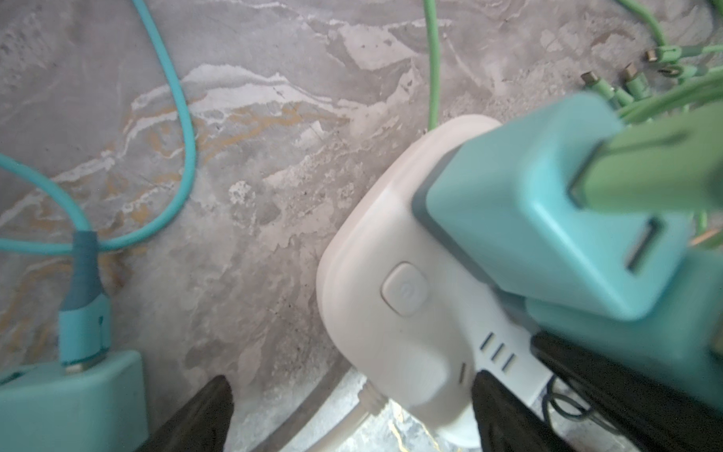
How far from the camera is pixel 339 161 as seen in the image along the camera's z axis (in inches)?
4.69

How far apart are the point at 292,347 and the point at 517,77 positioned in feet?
0.57

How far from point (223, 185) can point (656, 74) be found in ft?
0.91

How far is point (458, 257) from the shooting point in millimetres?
96

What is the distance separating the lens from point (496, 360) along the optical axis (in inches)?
3.96

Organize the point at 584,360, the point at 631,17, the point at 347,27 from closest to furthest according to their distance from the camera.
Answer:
the point at 584,360, the point at 347,27, the point at 631,17

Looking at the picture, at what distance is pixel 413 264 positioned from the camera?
3.61 inches

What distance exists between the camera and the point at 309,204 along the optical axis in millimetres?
114

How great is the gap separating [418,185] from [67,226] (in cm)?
12.2

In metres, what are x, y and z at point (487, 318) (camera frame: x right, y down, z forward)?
(0.047, 0.032, 0.100)

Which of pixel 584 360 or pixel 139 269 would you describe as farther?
pixel 139 269

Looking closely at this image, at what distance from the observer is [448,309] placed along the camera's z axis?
0.312ft

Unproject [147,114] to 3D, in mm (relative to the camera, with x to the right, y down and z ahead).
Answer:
(-80, -39, 97)

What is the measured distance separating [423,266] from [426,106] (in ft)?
0.26

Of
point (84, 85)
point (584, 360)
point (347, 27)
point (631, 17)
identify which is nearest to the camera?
point (584, 360)

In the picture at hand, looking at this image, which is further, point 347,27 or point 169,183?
point 347,27

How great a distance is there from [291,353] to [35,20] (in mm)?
143

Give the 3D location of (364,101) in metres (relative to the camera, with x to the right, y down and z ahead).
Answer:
(0.001, -0.053, 0.124)

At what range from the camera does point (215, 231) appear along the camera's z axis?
0.335ft

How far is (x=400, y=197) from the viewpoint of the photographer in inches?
3.58

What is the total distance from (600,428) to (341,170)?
0.21 meters

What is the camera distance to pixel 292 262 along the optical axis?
111mm
